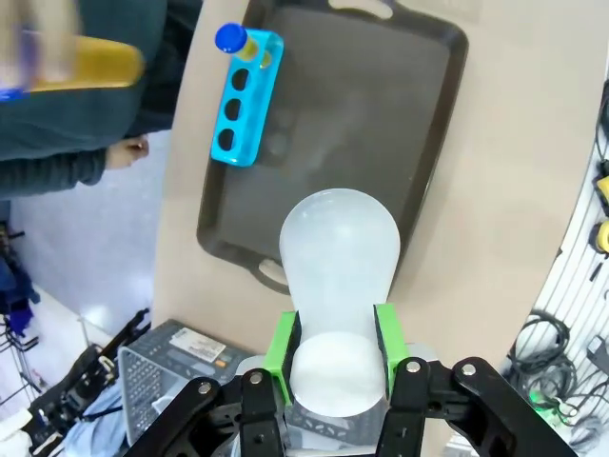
Please tell me the depth of the spot at (162, 363) as seen from the camera. Answer: It's 460 mm away.
What depth would a depth sensor at the camera report for the spot at (123, 26)? Answer: It's about 382 mm away.
Please estimate how far the spot at (493, 363) lies from the spot at (324, 166). Answer: roughly 400 mm
Find the depth of the spot at (324, 166). Answer: Its depth is about 446 mm.
